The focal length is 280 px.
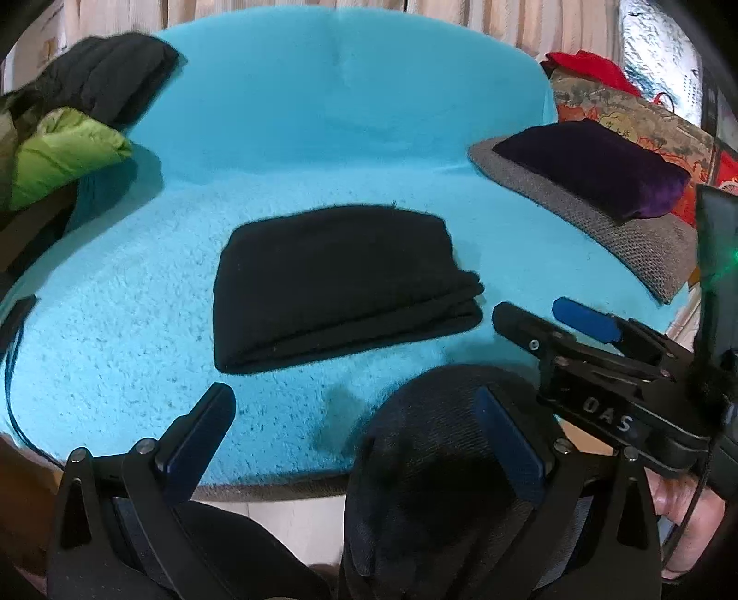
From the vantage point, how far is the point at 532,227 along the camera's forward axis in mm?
427

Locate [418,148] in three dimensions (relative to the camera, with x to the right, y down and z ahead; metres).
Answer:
(0.150, -0.386, 0.632)

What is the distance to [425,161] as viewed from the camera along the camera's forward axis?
0.648m

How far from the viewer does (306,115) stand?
0.534 meters

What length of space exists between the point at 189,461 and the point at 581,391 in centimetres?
14.9

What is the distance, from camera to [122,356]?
0.639 feet

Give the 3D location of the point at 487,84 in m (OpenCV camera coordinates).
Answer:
(0.356, -0.599, 0.554)

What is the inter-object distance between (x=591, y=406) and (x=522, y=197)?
610 millimetres

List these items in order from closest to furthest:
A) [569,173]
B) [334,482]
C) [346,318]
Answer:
[334,482], [346,318], [569,173]

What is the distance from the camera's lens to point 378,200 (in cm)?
45.8

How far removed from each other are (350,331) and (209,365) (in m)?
0.117

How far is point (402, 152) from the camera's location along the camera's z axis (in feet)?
2.071

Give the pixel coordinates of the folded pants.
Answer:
(342, 282)

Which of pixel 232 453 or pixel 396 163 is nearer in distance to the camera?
pixel 232 453

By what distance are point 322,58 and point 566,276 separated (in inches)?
25.56

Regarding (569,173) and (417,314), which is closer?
(417,314)

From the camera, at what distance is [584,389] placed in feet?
0.261

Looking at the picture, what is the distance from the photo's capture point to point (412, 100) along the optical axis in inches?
22.10
